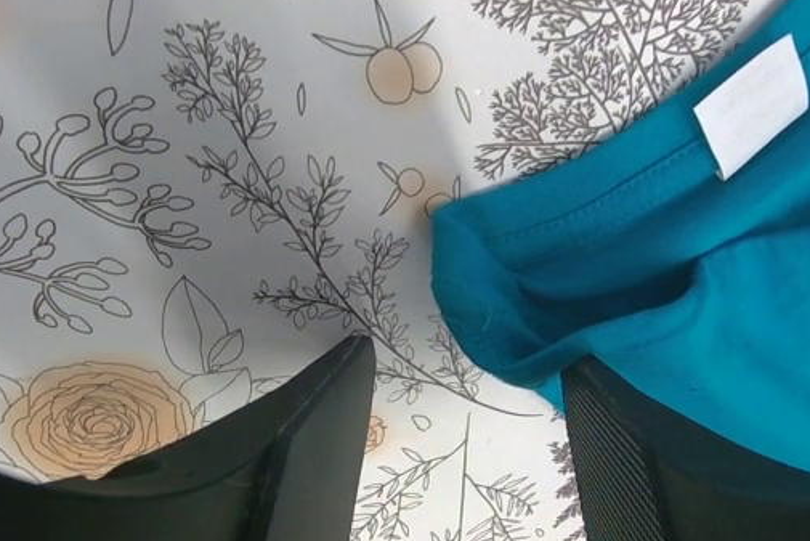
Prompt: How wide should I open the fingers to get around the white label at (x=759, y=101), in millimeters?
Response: 26 mm

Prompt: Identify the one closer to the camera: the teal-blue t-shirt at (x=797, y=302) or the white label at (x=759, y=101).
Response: the white label

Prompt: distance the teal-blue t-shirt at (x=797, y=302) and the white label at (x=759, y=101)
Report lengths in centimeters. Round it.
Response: 6 cm

